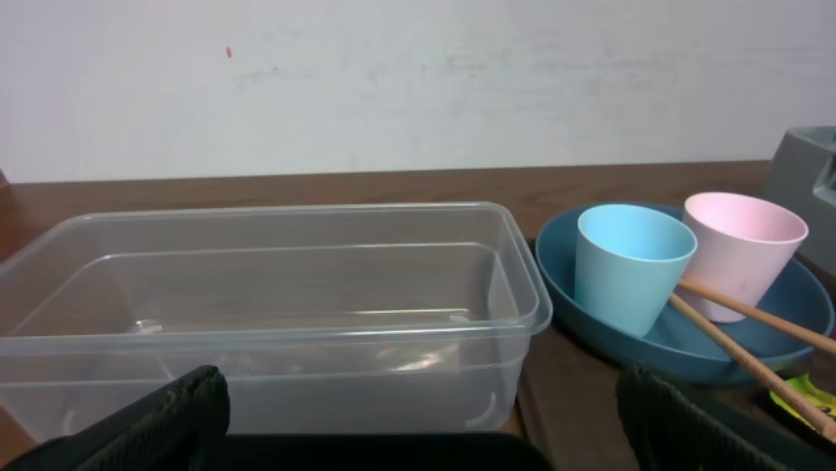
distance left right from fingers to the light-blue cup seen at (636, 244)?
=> right: 16.5 cm
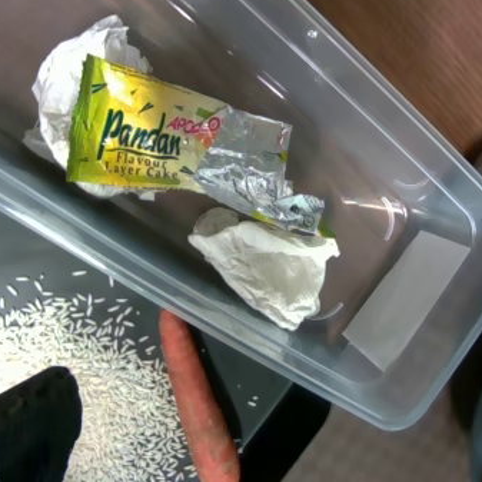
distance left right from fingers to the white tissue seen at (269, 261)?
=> left: 1.3 cm
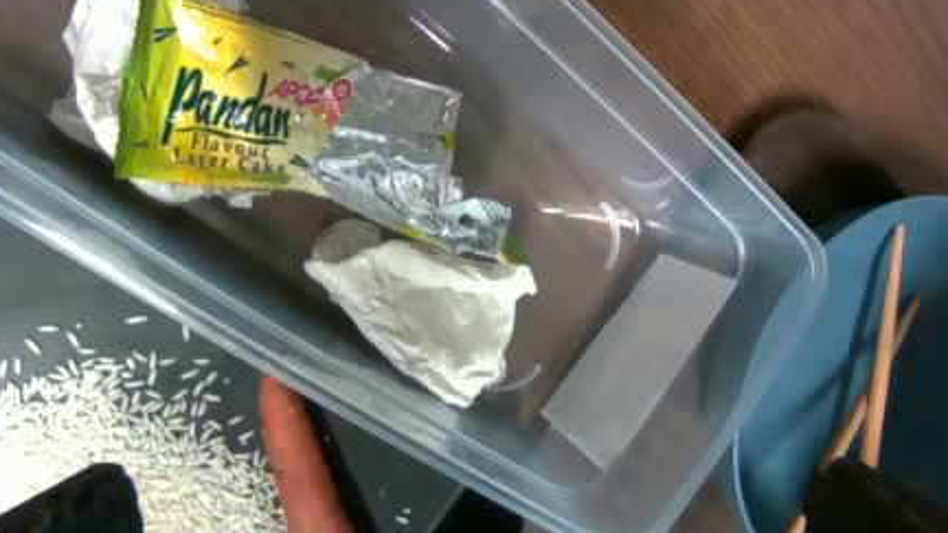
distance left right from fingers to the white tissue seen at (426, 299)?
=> left: 1.5 cm
